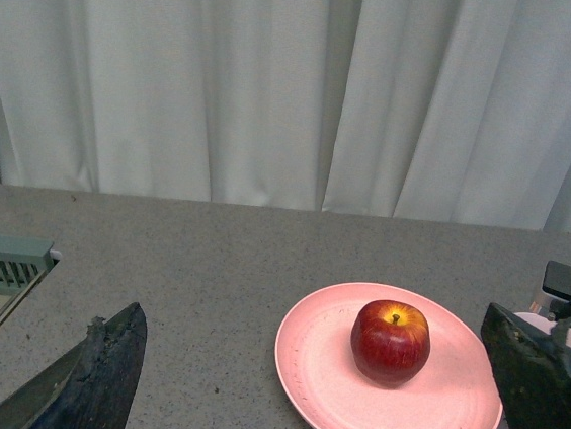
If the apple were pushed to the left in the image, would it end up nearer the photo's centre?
yes
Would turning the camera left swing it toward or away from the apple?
away from
